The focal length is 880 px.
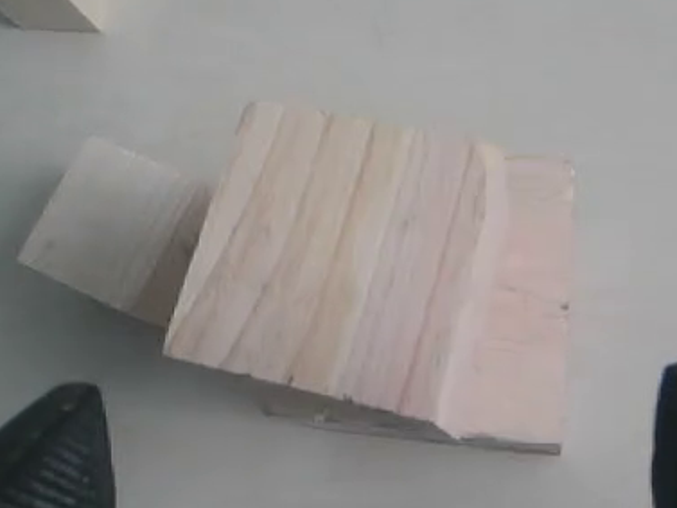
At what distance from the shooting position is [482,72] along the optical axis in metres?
0.341

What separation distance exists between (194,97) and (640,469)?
220mm

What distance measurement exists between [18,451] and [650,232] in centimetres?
26.0

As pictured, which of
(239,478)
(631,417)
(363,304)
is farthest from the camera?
(239,478)

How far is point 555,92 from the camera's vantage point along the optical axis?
0.333 metres

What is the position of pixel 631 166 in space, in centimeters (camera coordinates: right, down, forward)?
(10.7, -3.2, 32.0)

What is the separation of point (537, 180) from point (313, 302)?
0.090 metres

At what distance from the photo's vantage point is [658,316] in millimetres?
305

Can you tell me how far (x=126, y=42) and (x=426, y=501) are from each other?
225 millimetres

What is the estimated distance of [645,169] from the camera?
31.8cm

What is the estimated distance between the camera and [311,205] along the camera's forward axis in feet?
0.635

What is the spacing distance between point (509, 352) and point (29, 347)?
20.4 cm

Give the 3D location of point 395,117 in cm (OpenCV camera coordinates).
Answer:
(2.3, -5.4, 34.4)

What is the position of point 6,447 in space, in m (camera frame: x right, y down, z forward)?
(-0.036, 0.021, 0.100)

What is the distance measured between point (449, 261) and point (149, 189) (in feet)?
0.492

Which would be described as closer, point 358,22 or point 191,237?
point 191,237

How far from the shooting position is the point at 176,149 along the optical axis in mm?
361

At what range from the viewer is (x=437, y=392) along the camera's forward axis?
6.98 inches

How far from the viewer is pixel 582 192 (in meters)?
0.322

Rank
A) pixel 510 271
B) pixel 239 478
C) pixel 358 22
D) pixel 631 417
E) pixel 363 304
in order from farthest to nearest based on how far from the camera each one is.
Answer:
pixel 358 22 > pixel 239 478 > pixel 631 417 > pixel 510 271 > pixel 363 304

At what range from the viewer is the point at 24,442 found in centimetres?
10.1

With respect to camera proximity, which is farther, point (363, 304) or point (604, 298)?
point (604, 298)

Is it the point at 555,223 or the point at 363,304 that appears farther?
the point at 555,223
